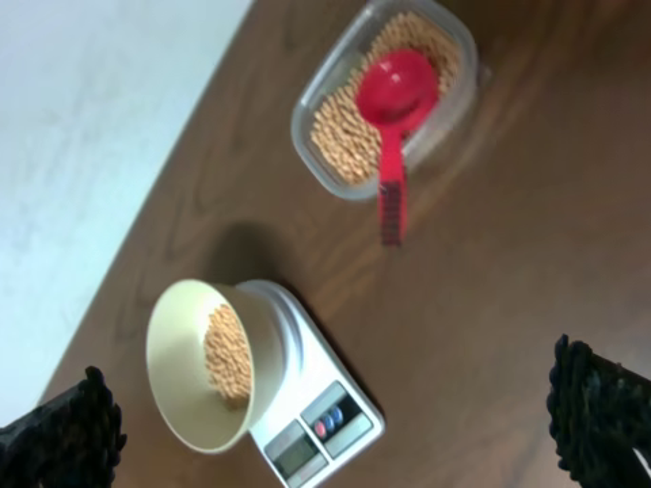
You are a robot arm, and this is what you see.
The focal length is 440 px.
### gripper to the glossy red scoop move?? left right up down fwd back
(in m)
0.061 meters to the right; 0.030 meters up; 0.300 meters forward

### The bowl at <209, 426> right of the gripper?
no

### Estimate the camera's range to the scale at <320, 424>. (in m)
about 0.442 meters

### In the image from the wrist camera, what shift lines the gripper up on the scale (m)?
0.000 meters to the right; 0.280 meters down

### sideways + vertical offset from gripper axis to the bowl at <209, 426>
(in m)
0.116 meters to the left; 0.295 meters down

